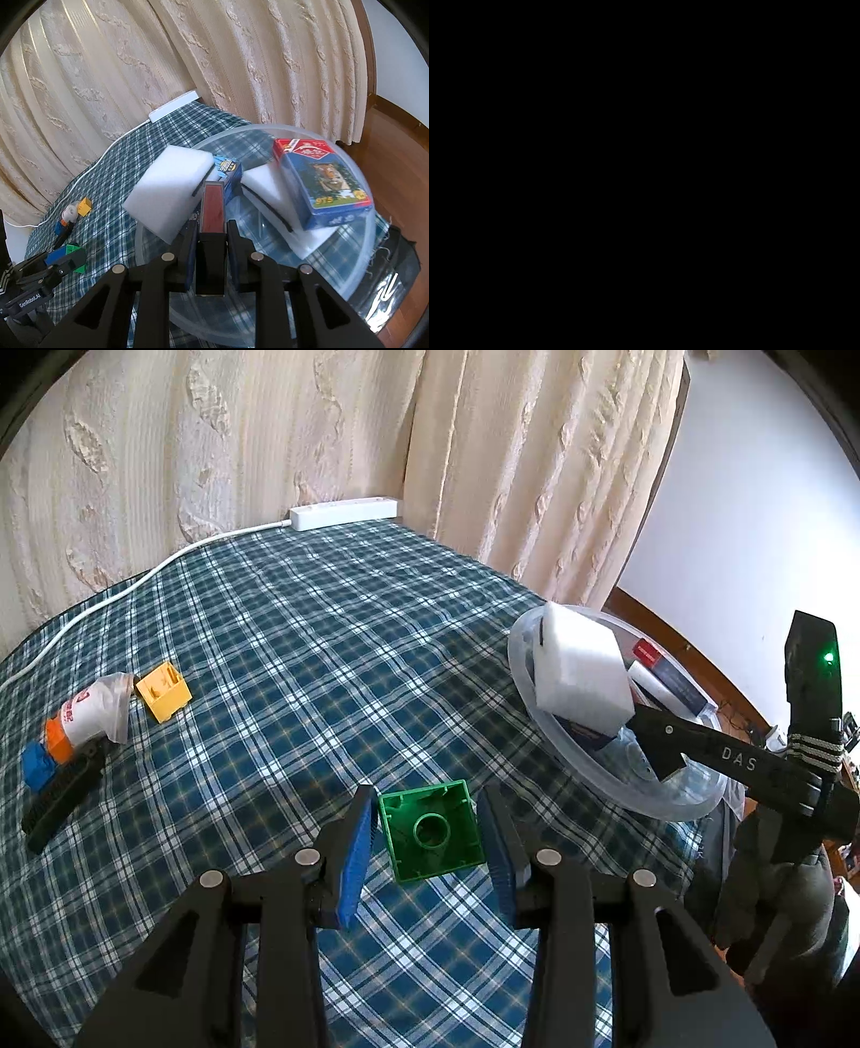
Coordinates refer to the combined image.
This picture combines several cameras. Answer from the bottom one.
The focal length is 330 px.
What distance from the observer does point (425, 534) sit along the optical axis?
1.574 feet

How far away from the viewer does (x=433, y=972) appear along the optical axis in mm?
115

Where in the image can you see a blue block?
(36, 763)

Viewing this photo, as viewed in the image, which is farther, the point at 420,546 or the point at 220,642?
the point at 420,546

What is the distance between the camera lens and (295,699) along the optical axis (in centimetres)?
20.4

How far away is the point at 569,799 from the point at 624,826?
0.148 feet

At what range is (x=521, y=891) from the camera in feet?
0.221

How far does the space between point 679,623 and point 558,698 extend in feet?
8.234

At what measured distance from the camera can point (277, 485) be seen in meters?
0.351

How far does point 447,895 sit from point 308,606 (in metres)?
0.254

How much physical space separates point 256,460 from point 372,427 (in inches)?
7.19

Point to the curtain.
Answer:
[269,431]

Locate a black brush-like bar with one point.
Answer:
[60,803]

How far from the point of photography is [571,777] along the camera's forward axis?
0.199 m

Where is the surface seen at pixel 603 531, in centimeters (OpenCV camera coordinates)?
(66.3, -65.4, 96.2)

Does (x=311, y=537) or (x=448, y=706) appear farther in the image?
(x=311, y=537)

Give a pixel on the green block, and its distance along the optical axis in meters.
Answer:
(430, 831), 0.111 meters

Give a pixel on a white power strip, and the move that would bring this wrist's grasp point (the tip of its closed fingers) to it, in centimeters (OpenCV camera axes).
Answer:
[344, 511], offset (-11.9, -32.9, 29.1)

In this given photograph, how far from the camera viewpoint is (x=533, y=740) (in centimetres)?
21.2

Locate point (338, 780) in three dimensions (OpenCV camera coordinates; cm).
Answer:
(-4.7, 4.0, 17.4)

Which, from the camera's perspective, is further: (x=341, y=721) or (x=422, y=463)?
(x=422, y=463)

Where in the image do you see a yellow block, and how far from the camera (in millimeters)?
(163, 689), 168 millimeters

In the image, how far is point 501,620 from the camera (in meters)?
0.306
